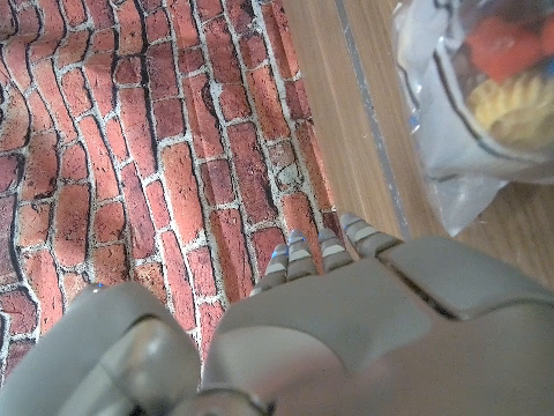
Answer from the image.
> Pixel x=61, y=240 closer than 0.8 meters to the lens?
Yes
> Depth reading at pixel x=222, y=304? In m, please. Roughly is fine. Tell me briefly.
Estimated at 0.43 meters.
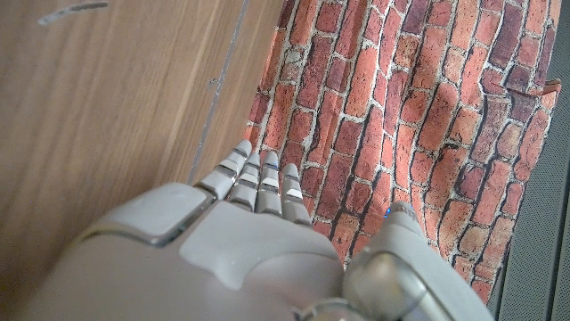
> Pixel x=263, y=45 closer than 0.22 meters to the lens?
No
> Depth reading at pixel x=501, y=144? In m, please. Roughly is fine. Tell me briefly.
Estimated at 0.56 meters.
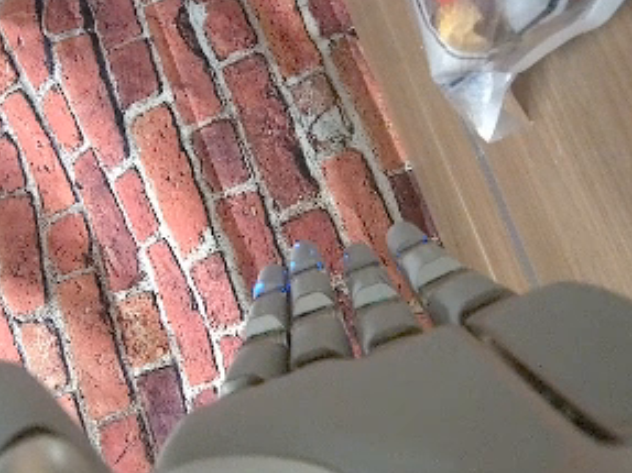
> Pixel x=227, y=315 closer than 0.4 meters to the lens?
No
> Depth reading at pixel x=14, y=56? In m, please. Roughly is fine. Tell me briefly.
Estimated at 0.65 meters.
